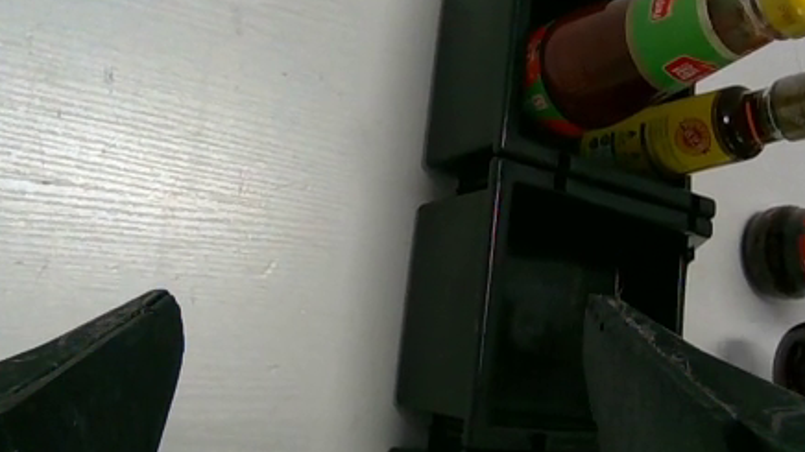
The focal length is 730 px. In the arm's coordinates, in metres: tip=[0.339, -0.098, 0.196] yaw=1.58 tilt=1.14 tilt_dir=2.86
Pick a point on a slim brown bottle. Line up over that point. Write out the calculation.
Slim brown bottle: at (680, 137)
Spot straight below the gripper: (161, 329)
Gap right in the picture ~ 0.220 m
Gap up in the picture ~ 0.095 m
Picture right, in the arm's axes = (cos(yaw), sin(yaw)) = (cos(1.58), sin(1.58)) = (-0.009, 1.000)
Picture up, in the arm's axes = (-sin(yaw), cos(yaw)) = (-1.000, -0.009)
Move = gap right * picture right + gap up * picture up = 0.220 * (-0.009, 1.000) + 0.095 * (-1.000, -0.009) = (-0.097, 0.219) m
Target = tip + move = (0.339, -0.098) + (-0.097, 0.219) = (0.242, 0.121) m
Length of the move = sqrt((-0.097)**2 + 0.219**2) = 0.240 m
Lined up before the move (within 0.02 m)? 0.240 >= 0.02, so no
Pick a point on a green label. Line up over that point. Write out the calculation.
Green label: at (674, 45)
Spot straight below the gripper: (161, 329)
Gap right in the picture ~ 0.139 m
Gap up in the picture ~ 0.101 m
Picture right, in the arm's axes = (cos(yaw), sin(yaw)) = (cos(1.58), sin(1.58)) = (-0.009, 1.000)
Picture up, in the arm's axes = (-sin(yaw), cos(yaw)) = (-1.000, -0.009)
Move = gap right * picture right + gap up * picture up = 0.139 * (-0.009, 1.000) + 0.101 * (-1.000, -0.009) = (-0.102, 0.138) m
Target = tip + move = (0.339, -0.098) + (-0.102, 0.138) = (0.237, 0.040) m
Length of the move = sqrt((-0.102)**2 + 0.138**2) = 0.172 m
Lined up before the move (within 0.02 m)? 0.172 >= 0.02, so no
